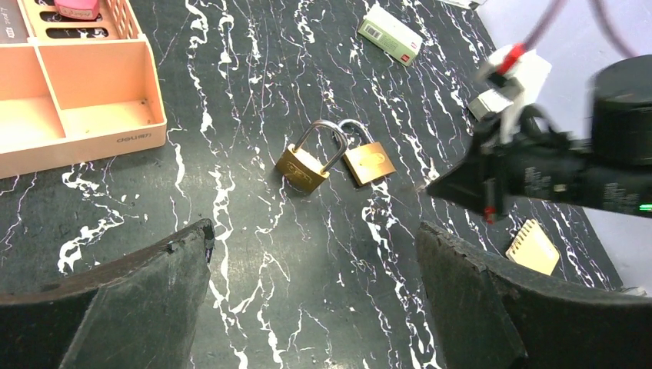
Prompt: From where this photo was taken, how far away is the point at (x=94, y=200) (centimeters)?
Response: I'd say 31.2 cm.

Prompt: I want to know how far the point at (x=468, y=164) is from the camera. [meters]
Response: That's 0.341 m.

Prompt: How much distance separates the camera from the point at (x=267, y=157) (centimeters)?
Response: 41.2 cm from the camera.

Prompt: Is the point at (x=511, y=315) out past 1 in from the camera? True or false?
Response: true

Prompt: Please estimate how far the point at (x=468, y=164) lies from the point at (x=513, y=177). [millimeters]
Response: Looks like 48 mm.

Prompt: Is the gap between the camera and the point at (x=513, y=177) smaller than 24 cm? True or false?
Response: false

